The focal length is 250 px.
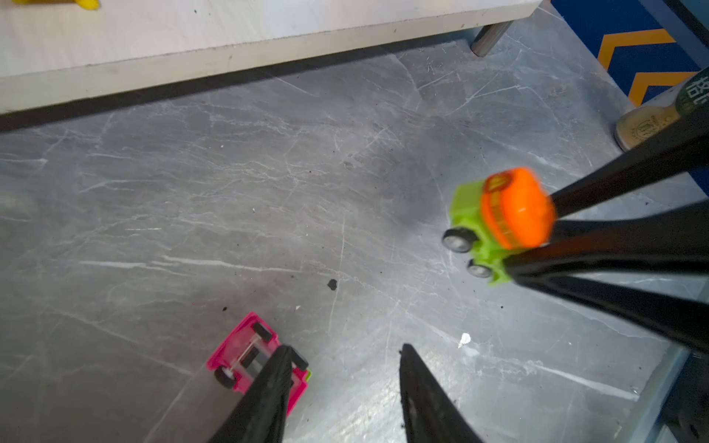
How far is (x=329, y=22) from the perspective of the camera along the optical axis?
0.162 metres

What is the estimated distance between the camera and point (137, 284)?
0.145m

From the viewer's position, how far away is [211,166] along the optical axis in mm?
178

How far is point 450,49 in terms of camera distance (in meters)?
0.300

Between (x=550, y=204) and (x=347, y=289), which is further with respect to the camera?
(x=347, y=289)

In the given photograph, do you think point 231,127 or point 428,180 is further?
point 428,180

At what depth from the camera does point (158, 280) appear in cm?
14.9

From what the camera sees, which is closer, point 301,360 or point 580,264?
point 580,264

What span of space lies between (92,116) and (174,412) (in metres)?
0.183

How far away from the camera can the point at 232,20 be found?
141 mm

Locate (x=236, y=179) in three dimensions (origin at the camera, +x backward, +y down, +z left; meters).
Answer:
(-0.180, -0.025, 0.079)

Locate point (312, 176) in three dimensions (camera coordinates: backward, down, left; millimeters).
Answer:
(-197, -30, 26)

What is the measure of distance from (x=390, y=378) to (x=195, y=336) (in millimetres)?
124

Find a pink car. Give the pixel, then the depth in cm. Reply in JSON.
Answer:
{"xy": [246, 353], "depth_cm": 12.3}

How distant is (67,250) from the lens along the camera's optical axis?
0.141 metres

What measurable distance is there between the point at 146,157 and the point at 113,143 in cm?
2.2

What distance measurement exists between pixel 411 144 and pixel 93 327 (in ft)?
0.833

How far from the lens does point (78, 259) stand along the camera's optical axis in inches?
5.57
